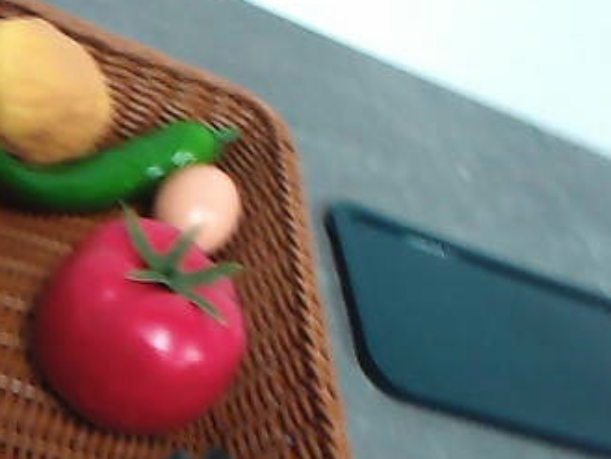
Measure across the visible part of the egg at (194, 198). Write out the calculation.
Physical size ~ 4.1 cm
Edges: (168, 180), (235, 226)
Size in the image = sqrt((235 - 168)**2 + (226 - 180)**2) = 81 px
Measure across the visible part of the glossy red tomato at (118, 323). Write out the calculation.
Physical size ~ 7.5 cm
Edges: (50, 280), (223, 389)
Size in the image = sqrt((223 - 50)**2 + (389 - 280)**2) = 204 px
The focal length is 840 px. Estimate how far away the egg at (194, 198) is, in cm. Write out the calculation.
Depth = focal length * physical size / size in the image = 840 * 4.1 / 81 = 42.5 cm
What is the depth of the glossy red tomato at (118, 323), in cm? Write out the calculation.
Depth = focal length * physical size / size in the image = 840 * 7.5 / 204 = 30.9 cm
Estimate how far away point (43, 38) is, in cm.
37.5
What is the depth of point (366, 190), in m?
0.60
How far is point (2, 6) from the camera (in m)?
0.43
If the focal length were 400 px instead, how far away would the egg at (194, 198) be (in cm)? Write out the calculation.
Depth = focal length * physical size / size in the image = 400 * 4.1 / 81 = 20.2 cm
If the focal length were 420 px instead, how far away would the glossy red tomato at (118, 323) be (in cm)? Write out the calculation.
Depth = focal length * physical size / size in the image = 420 * 7.5 / 204 = 15.4 cm
